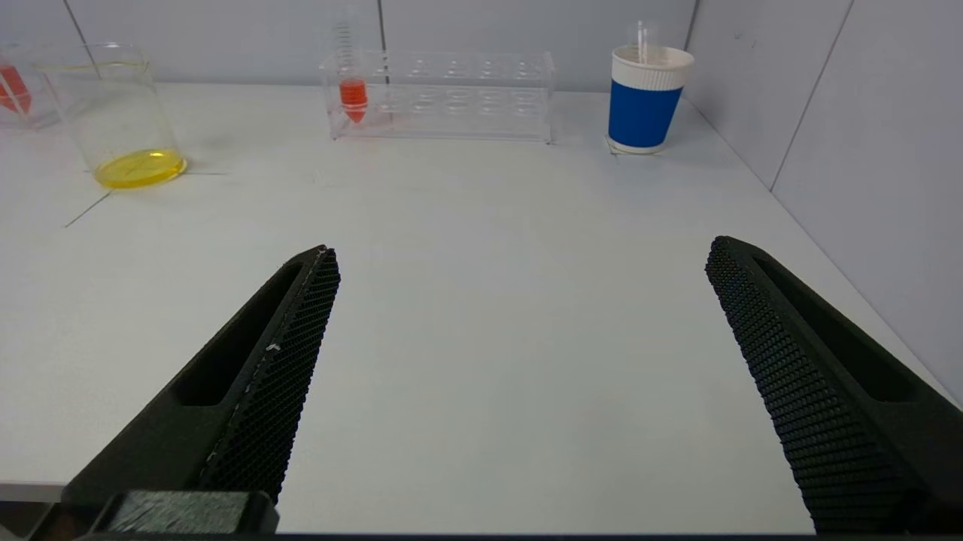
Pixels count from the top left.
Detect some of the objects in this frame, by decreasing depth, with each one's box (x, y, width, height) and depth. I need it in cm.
- clear plastic tube: [628, 20, 36, 45]; 62.7 cm
- clear plastic tube: [333, 3, 35, 120]; 50.5 cm
- blue paper cup: [609, 46, 85, 108]; 46.0 cm
- clear plastic cup: [35, 43, 151, 145]; 38.7 cm

